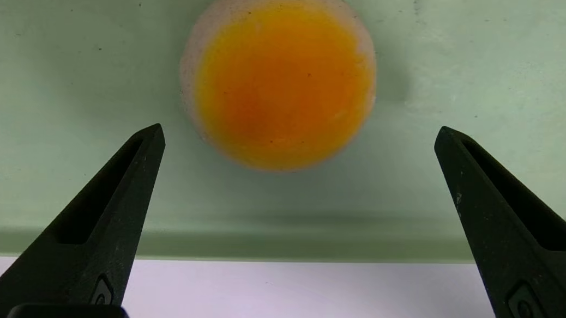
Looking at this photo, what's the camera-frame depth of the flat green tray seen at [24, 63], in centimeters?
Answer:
~13.0 cm
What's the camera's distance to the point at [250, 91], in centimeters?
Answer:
~10.6 cm
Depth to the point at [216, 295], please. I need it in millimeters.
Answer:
~204 mm
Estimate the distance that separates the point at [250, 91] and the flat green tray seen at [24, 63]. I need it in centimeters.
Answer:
~9.4 cm
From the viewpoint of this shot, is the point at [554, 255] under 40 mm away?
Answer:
Nope
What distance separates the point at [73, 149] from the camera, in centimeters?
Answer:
~14.9 cm
